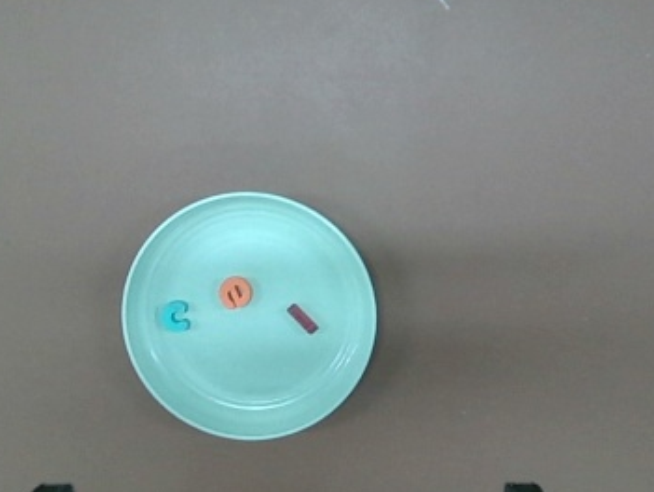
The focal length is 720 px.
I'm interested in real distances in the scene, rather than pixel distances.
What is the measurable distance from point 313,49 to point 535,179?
203 millimetres

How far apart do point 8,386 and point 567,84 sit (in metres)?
0.516

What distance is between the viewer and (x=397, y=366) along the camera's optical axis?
0.594 meters

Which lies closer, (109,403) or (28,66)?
(28,66)

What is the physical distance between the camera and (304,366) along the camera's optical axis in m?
0.587

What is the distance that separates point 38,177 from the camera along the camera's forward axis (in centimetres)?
57.9

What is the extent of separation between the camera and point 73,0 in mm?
559

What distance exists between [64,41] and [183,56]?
3.73 inches

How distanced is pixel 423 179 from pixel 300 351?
0.555 feet

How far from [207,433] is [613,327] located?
0.339 m

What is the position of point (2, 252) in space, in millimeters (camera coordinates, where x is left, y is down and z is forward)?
(263, 5, 589)

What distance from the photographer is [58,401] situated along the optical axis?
0.606m

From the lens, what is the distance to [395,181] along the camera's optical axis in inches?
22.55

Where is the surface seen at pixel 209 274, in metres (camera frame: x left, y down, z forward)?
(0.094, 0.023, 0.580)

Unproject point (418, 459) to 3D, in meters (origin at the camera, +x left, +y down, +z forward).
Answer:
(-0.076, 0.178, 0.605)

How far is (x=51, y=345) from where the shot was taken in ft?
1.966

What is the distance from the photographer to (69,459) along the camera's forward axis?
2.011 feet

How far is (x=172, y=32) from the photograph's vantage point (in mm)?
560

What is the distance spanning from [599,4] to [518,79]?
0.274 ft
